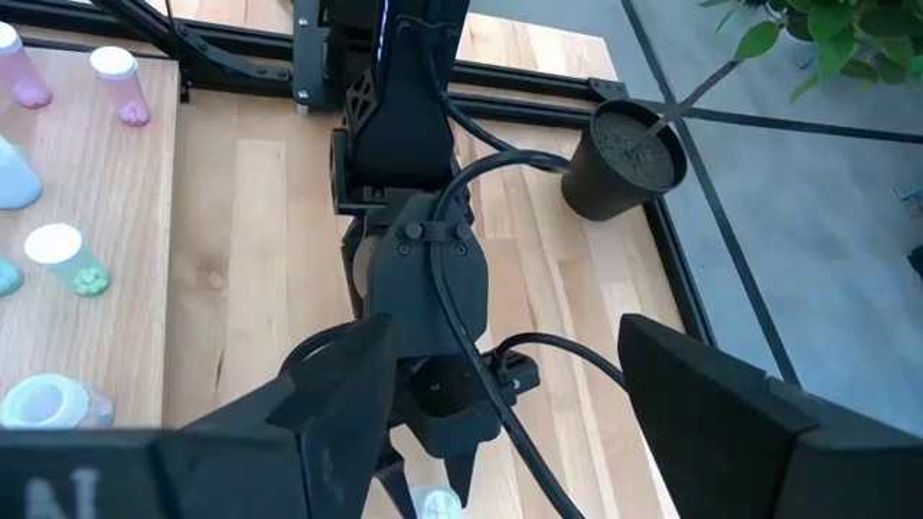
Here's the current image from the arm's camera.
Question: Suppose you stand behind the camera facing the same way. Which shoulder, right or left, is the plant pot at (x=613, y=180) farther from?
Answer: left

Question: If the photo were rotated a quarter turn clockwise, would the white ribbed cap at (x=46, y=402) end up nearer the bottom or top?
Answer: top

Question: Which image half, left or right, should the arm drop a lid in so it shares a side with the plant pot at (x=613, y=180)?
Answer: right

